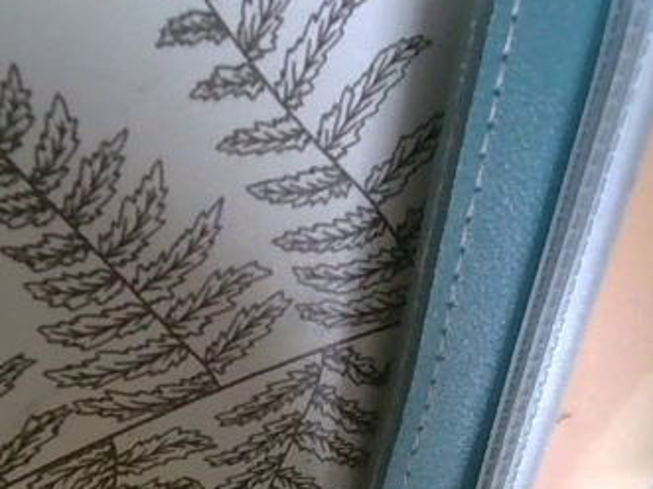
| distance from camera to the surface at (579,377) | 88 mm. |
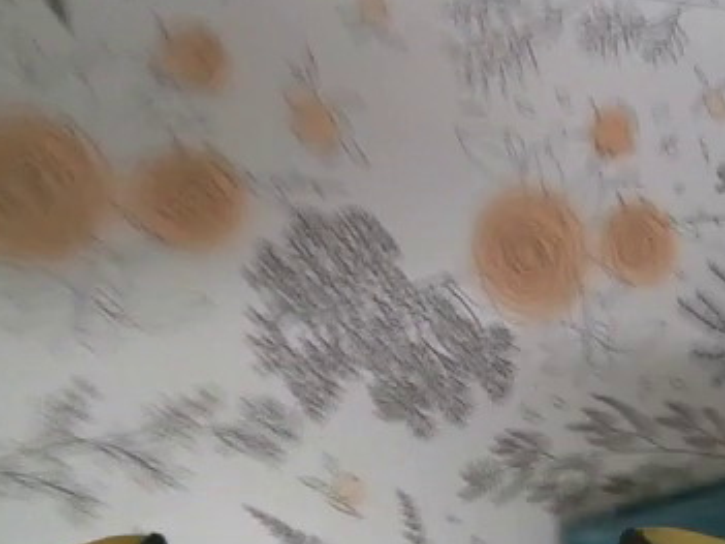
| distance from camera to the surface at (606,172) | 267 mm. |
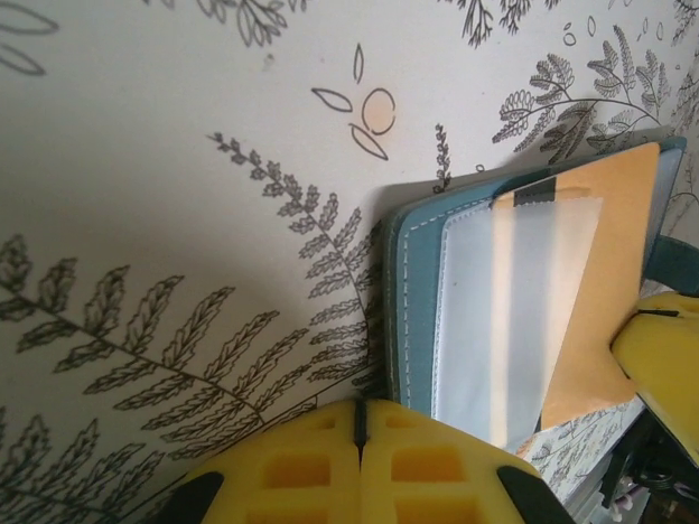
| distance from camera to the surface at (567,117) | 112 mm. |
